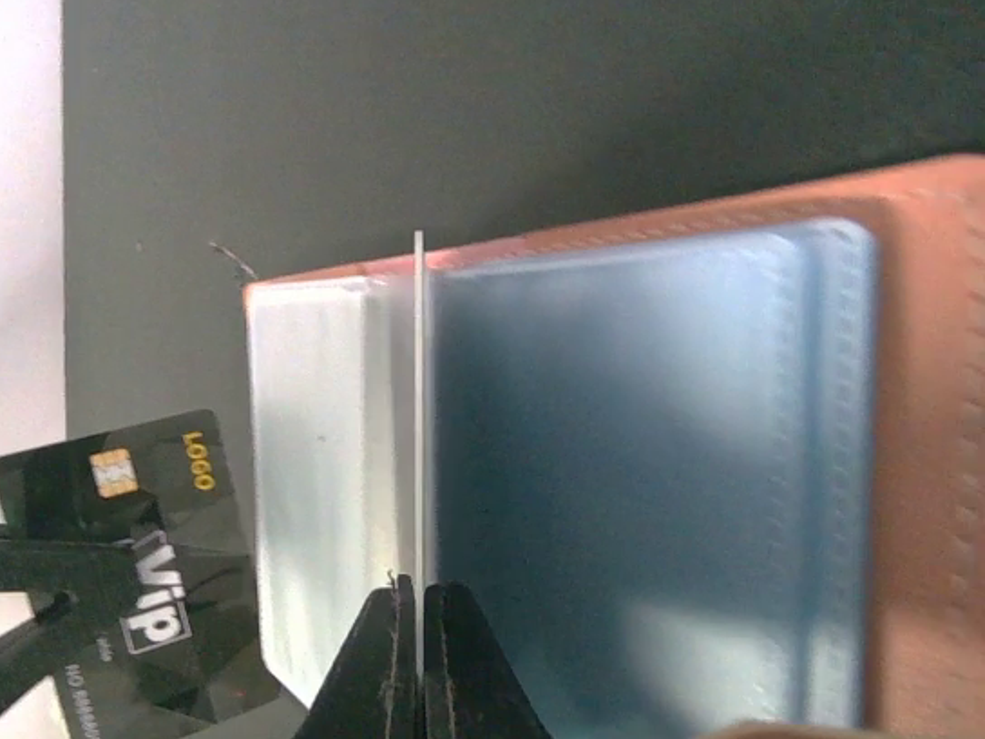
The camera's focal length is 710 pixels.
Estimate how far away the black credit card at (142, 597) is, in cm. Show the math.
True span ≈ 8.1 cm
Endpoints: (101, 434), (178, 738)
Span in pixels = √((178 − 101)² + (738 − 434)²) = 314 px
Distance = focal length × true span / span in pixels = 710 × 8.1 / 314 = 18.3 cm
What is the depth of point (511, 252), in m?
0.10
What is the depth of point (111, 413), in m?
0.37
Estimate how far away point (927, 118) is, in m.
0.06
